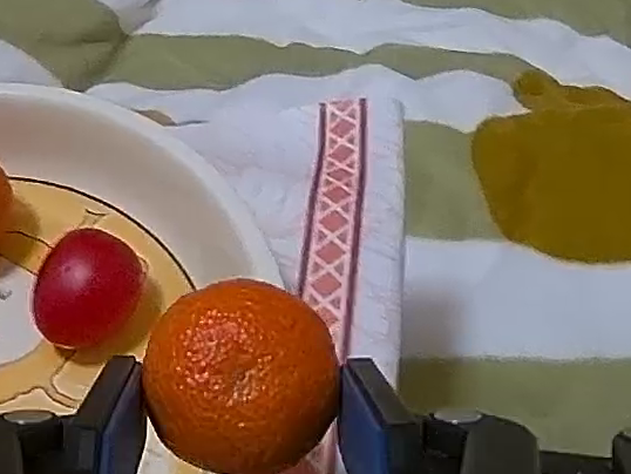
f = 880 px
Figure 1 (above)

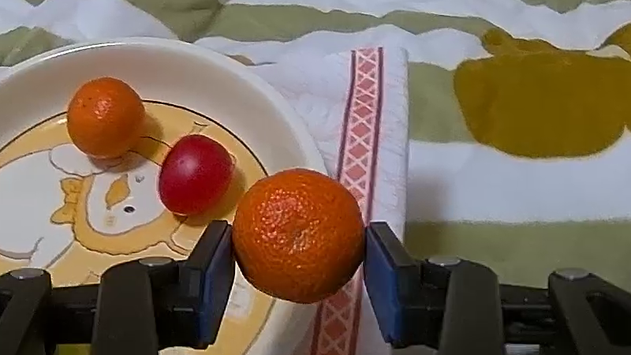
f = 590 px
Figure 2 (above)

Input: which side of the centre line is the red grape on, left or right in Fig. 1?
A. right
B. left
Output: B
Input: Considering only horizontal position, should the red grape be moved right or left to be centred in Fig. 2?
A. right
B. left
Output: A
